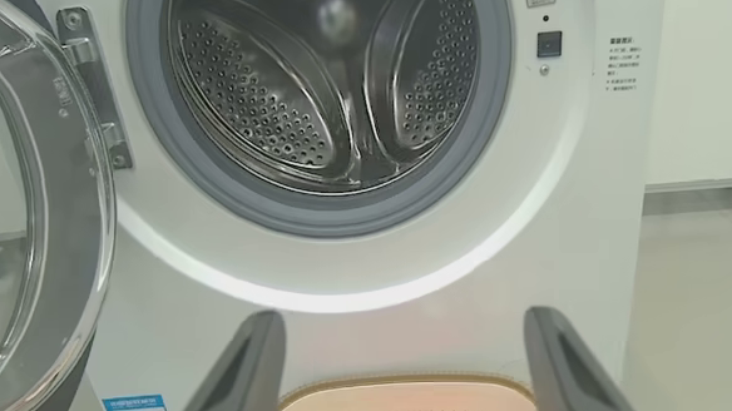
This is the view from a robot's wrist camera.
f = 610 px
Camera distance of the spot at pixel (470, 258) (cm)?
Around 62.7 centimetres.
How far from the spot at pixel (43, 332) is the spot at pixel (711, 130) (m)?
Around 1.281 metres.
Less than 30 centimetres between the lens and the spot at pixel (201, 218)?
No.
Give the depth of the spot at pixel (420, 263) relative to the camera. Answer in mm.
Around 632 millimetres.
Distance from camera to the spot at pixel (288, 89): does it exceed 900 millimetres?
No.
